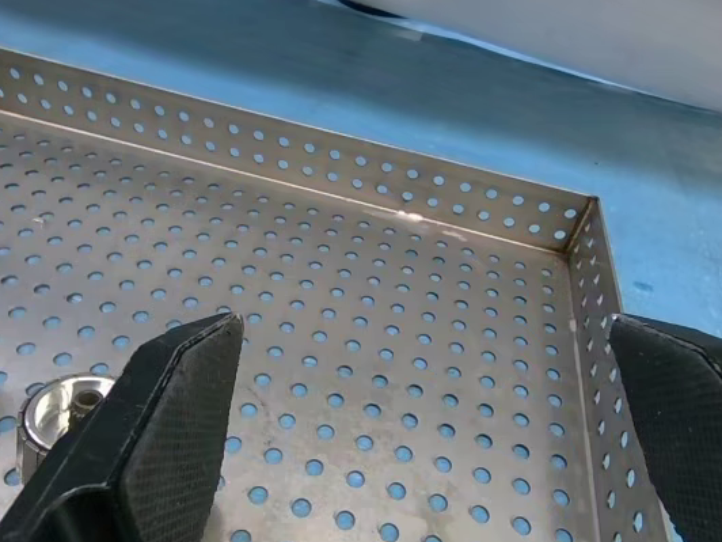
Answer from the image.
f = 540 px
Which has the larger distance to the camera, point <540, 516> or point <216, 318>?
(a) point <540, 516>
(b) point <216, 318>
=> a
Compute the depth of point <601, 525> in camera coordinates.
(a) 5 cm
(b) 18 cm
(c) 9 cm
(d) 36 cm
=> b
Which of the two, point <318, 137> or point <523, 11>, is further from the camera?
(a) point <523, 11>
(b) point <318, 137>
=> a
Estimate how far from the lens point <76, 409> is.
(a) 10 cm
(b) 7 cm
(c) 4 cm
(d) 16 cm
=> d
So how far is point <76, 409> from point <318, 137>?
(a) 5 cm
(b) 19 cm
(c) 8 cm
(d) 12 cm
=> b
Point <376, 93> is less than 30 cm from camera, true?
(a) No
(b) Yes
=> a
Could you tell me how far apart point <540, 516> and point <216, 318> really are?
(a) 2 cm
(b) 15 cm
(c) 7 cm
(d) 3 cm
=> b
